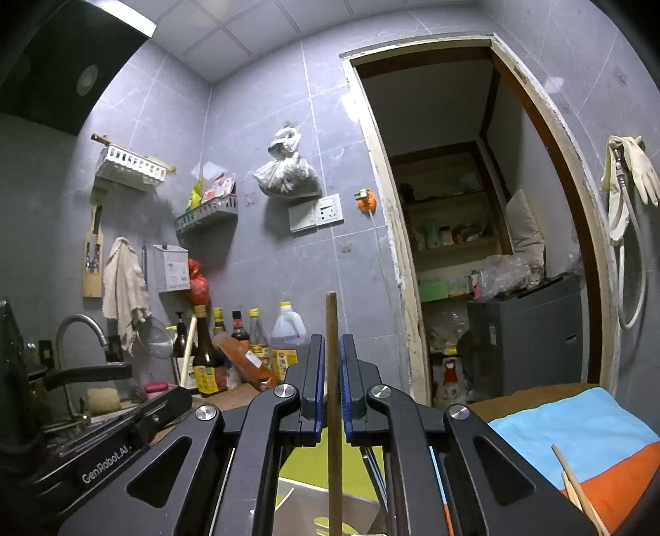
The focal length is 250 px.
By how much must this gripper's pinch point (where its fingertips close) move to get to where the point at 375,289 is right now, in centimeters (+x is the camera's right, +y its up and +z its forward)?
(12.8, -0.1, 55.3)

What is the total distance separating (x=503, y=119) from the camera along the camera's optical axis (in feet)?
3.52

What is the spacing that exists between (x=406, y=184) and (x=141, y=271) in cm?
190.9

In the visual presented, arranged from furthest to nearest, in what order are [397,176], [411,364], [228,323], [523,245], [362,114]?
[397,176] > [523,245] > [228,323] > [362,114] > [411,364]

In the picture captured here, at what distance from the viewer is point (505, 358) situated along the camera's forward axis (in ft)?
2.65

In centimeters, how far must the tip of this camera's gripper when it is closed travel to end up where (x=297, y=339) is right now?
55.3

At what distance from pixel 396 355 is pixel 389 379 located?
0.233ft

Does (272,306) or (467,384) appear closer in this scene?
(272,306)

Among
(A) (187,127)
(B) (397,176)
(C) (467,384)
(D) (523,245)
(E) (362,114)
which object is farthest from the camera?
(B) (397,176)

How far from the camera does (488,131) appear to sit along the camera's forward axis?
4.528 ft

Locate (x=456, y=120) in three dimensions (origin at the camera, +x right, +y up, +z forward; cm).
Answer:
(96.6, 116.4, 146.7)

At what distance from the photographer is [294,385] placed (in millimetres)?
84

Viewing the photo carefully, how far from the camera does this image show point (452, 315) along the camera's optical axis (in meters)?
1.69

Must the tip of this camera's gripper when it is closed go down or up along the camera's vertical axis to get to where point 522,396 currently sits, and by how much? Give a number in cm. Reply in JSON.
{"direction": "down", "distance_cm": 16.7}

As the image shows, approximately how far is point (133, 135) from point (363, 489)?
1.17 m

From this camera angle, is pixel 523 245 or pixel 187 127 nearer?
pixel 187 127

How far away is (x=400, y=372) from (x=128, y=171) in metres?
1.01

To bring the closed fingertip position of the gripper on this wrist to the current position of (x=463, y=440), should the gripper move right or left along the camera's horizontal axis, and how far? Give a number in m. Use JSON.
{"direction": "right", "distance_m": 0.037}

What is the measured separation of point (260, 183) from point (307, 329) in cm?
46.6

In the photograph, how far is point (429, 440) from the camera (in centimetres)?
6.2

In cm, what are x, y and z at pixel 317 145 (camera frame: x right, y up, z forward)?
(-3.6, 43.8, 77.6)

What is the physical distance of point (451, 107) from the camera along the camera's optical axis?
4.343ft

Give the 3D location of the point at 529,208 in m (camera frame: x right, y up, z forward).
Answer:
(1.189, 0.392, 1.109)

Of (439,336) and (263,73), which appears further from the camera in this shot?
(439,336)

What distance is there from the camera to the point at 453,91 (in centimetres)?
114.2

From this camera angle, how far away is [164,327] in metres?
0.72

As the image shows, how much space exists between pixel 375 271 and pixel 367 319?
5.18 inches
